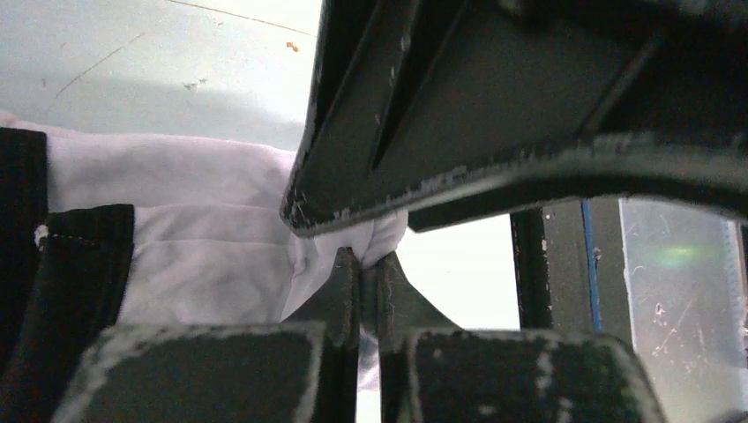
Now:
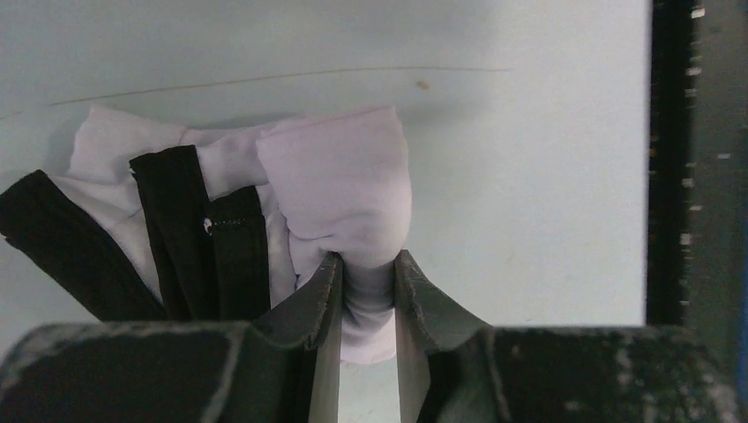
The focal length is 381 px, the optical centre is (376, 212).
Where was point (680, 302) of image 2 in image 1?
[548, 307]
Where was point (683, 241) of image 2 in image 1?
[543, 247]
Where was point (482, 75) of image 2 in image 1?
hidden
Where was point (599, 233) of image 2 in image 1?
[472, 230]
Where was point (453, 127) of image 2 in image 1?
hidden
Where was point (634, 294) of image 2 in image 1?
[509, 297]
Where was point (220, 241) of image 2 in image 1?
moved
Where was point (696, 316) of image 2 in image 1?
[562, 322]
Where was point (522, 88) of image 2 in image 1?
hidden
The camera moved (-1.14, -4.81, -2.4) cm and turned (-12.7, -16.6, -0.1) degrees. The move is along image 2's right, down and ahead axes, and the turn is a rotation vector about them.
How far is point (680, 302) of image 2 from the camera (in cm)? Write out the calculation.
Match in image 1: (548, 307)
Lens distortion: small
With the camera's turn undone = (548, 307) rotated by (12.7, 16.6, 0.1) degrees = (696, 231)
Parallax in y = 231 - 302 = -71 px
Pixels from centre = 231 - 212 = 19 px
Depth = (focal length * move down - pixels from centre * move ahead) / parallax = (381 * (-4.81) - 19 * (-2.4)) / (-71) = (-1832.61 - (-45.6)) / (-71) = -1787.01 / (-71) = 25.2 cm
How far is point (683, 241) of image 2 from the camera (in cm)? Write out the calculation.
Match in image 1: (543, 247)
Lens distortion: small
With the camera's turn undone = (543, 247) rotated by (12.7, 16.6, 0.1) degrees = (700, 160)
Parallax in y = 160 - 241 = -81 px
Pixels from centre = 160 - 212 = -52 px
Depth = (focal length * move down - pixels from centre * move ahead) / parallax = (381 * (-4.81) - (-52) * (-2.4)) / (-81) = (-1832.61 - 124.8) / (-81) = -1957.41 / (-81) = 24.2 cm
